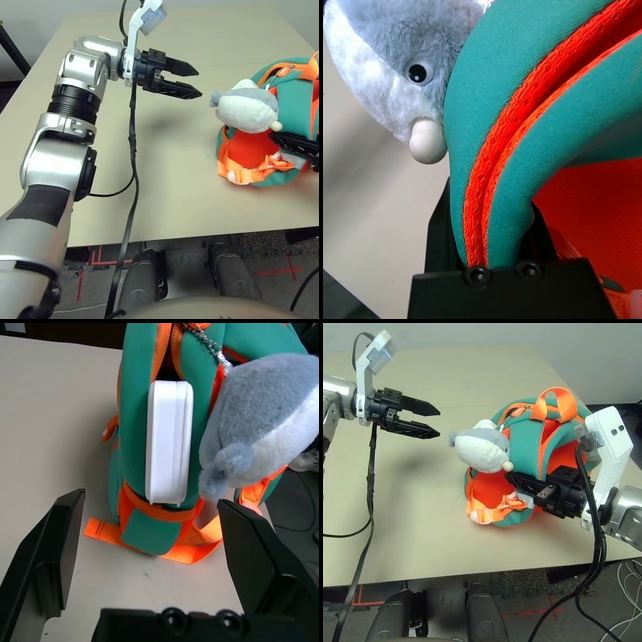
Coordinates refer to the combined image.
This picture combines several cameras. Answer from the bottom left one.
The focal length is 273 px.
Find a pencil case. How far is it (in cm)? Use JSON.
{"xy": [169, 441], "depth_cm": 18.3}
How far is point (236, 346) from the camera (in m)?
0.18
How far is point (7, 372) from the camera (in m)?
0.52
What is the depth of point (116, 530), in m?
0.35
